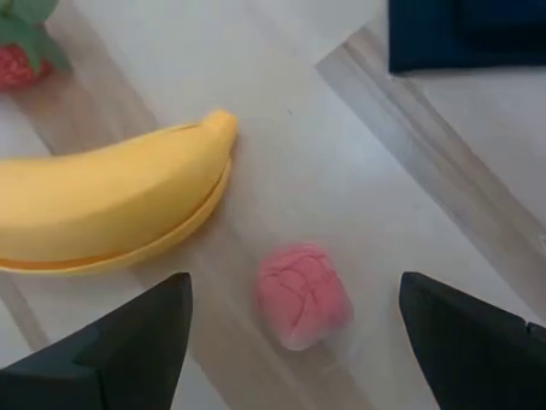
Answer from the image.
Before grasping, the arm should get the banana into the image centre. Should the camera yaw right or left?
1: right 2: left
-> 2
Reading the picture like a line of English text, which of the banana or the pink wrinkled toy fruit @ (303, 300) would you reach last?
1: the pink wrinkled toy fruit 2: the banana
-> 1
